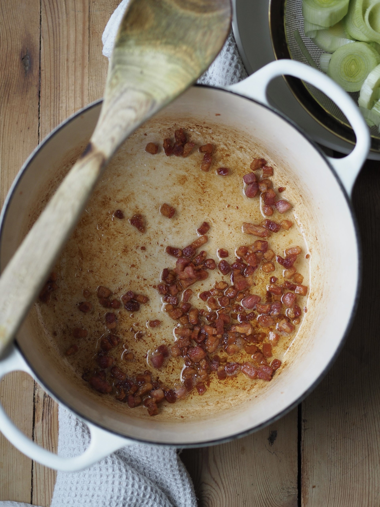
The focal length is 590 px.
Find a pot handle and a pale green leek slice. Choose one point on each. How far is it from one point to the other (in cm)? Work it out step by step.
Pot handle: pixel (329, 90), depth ≈ 39.0 cm
Pale green leek slice: pixel (332, 38), depth ≈ 48.2 cm
Offset across the image ≈ 7.2 cm
Depth offset = 48.2 − 39.0 = 9.2 cm
Distance = √(offset across the image² + depth offset²) = √(7.2² + 9.2²) = 11.7 cm
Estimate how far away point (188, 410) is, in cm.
47.3
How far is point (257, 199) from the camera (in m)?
0.491
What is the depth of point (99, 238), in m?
0.484
